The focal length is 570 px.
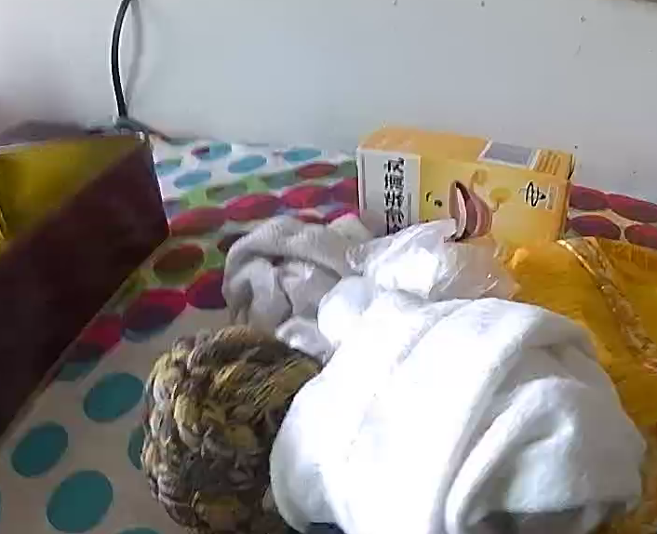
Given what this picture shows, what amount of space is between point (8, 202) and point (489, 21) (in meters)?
0.299

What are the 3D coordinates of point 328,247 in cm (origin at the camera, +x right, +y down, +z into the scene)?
(0.0, -0.7, 20.4)

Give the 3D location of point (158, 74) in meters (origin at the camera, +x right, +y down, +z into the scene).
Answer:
(-0.129, -0.147, 0.400)

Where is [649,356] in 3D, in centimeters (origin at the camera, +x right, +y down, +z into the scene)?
(8.1, 2.0, 12.9)

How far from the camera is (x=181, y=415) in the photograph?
0.118 metres

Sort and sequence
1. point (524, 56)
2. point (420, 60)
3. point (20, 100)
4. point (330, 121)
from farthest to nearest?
point (20, 100), point (330, 121), point (420, 60), point (524, 56)

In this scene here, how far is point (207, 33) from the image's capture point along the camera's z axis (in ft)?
1.201

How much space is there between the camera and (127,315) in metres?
0.239

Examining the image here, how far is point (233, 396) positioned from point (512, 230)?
140mm

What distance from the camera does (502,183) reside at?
21.1 centimetres

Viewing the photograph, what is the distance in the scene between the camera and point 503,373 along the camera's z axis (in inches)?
3.48

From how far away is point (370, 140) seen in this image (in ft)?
0.779

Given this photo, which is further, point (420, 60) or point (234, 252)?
point (420, 60)

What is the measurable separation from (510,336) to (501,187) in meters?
0.133

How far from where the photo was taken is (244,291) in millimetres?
198

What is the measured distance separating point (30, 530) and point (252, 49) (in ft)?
1.007

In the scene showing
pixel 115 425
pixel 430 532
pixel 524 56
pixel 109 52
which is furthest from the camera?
pixel 109 52

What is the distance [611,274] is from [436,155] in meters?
0.085

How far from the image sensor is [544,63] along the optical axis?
0.941ft

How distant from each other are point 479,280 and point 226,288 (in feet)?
0.301

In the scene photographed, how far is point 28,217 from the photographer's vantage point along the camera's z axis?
32.5 centimetres

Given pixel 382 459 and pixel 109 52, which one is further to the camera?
pixel 109 52
